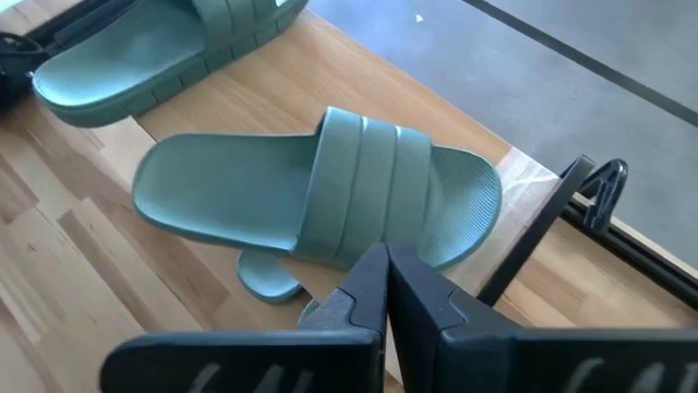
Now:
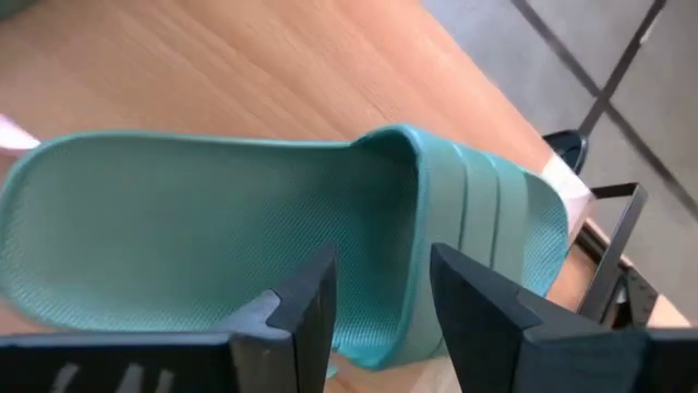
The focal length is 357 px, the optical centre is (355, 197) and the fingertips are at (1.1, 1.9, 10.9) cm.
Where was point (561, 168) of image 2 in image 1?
[522, 159]
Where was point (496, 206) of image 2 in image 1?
[394, 158]
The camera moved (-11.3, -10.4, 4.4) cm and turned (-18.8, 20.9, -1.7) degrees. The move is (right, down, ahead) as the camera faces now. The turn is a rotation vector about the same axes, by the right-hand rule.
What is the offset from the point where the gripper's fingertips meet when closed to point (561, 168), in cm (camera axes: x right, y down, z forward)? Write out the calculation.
Match in image 1: (522, 159)
Lens distortion: small
With the camera's turn undone = (522, 159) rotated by (18.8, -20.9, 1.7) degrees = (390, 44)
Shift in x = 390 - 561 = -171 px
Pixels from centre = 390 - 355 = 35 px
Depth = (focal length * move right - pixels from centre * move ahead) / shift = (357 * (-11.3) - 35 * 4.4) / (-171) = (-4034.1 - 154) / (-171) = -4188.1 / (-171) = 24.5 cm
Right of the camera = (x - centre x) * depth / focal length = (561 - 355) * 24.5 / 357 = 14.1 cm
Down from the camera = (y - centre y) * depth / focal length = (168 - 197) * 24.5 / 357 = -2.0 cm
Offset = (right, down, depth) - fingertips = (14.1, -2.0, 24.5) - (1.1, 1.9, 10.9) = (13.0, -3.9, 13.6) cm
Between the fingers? no
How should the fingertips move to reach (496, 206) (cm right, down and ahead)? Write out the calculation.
Match in image 1: (394, 158)
Lens distortion: small
With the camera's turn undone = (394, 158) rotated by (18.8, -20.9, 1.7) degrees = (261, 25)
Shift in x = 261 - 496 = -235 px
Pixels from centre = 261 - 355 = -94 px
Depth = (focal length * move right - pixels from centre * move ahead) / shift = (357 * (-11.3) - (-94) * 4.4) / (-235) = (-4034.1 - (-413.6)) / (-235) = -3620.5 / (-235) = 15.4 cm
Right of the camera = (x - centre x) * depth / focal length = (496 - 355) * 15.4 / 357 = 6.1 cm
Down from the camera = (y - centre y) * depth / focal length = (206 - 197) * 15.4 / 357 = 0.4 cm
Offset = (right, down, depth) - fingertips = (6.1, 0.4, 15.4) - (1.1, 1.9, 10.9) = (5.0, -1.5, 4.5) cm
Between the fingers? no
